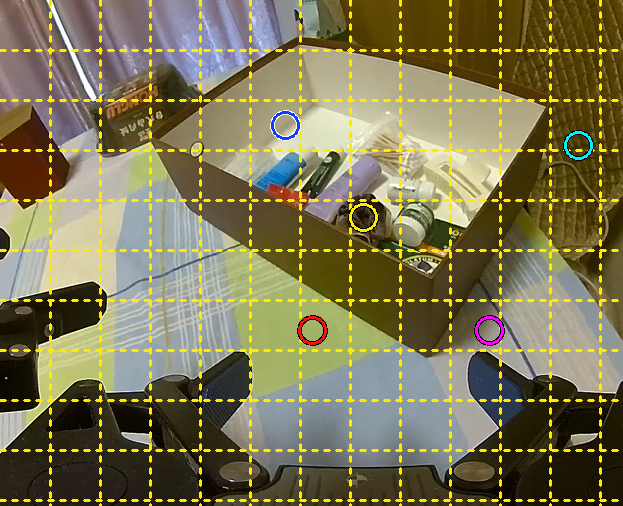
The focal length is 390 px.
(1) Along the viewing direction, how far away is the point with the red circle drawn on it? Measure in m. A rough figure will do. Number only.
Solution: 0.35
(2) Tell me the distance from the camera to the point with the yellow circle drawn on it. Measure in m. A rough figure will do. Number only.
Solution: 0.39
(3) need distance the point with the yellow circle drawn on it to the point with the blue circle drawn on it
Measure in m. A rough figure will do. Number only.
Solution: 0.23
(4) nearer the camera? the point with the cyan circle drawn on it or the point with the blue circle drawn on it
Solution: point with the blue circle drawn on it
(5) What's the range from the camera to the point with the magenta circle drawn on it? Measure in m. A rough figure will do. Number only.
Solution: 0.31
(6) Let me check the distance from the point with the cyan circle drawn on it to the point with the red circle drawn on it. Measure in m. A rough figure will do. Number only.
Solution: 0.71
